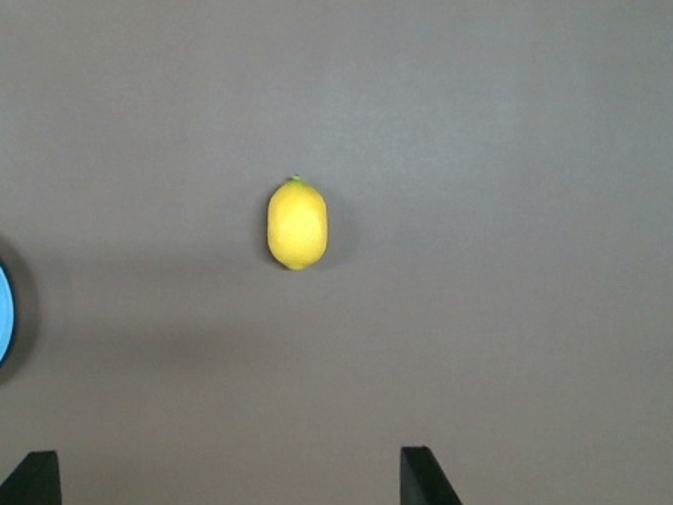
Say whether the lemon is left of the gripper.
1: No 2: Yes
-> 1
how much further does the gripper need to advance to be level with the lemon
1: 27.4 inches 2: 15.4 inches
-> 2
